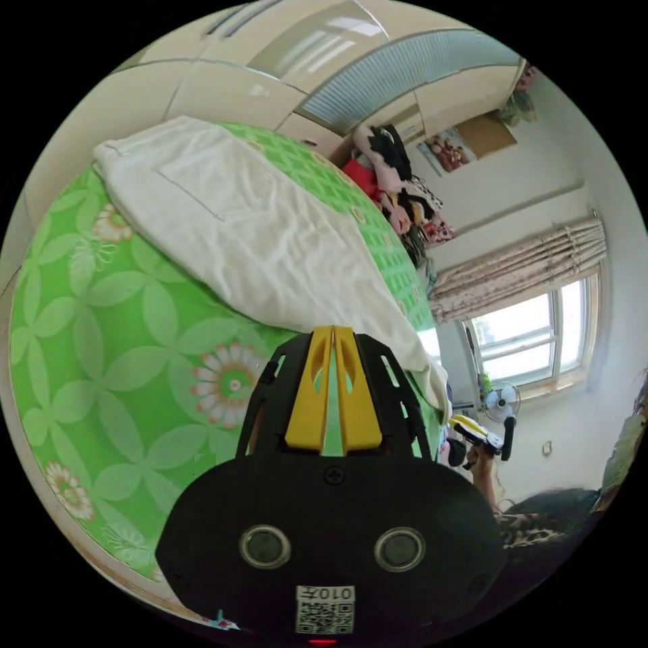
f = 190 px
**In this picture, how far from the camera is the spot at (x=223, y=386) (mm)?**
176

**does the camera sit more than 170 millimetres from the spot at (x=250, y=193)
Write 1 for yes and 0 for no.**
1

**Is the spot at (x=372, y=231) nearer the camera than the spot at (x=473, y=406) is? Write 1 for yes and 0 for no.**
1

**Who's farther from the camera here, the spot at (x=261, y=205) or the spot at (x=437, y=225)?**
spot at (x=437, y=225)

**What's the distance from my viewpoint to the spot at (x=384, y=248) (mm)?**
639

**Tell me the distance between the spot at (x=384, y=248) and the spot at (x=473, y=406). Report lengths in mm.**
3133

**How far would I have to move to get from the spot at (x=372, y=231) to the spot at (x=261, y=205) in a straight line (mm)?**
450

